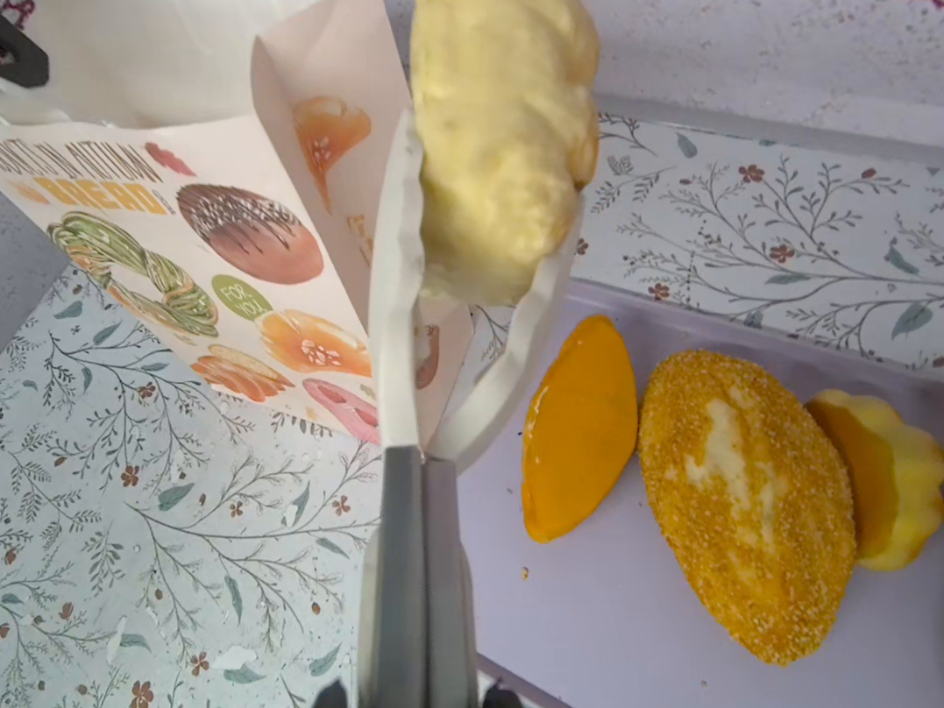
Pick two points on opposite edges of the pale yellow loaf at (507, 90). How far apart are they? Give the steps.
Real span ≈ 4.2 cm
Edge pixels: (412, 90), (592, 91)
Apparent span = sqrt((592 - 412)^2 + (91 - 90)^2) = 180 px
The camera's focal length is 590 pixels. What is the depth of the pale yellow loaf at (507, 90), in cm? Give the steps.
Distance from the camera = focal length * real span / apparent span = 590 * 4.2 / 180 = 13.8 cm
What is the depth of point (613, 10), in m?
0.512
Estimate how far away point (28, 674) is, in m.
0.442
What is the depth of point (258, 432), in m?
0.483
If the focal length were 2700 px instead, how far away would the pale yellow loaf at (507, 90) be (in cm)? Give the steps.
Distance from the camera = focal length * real span / apparent span = 2700 * 4.2 / 180 = 63.0 cm
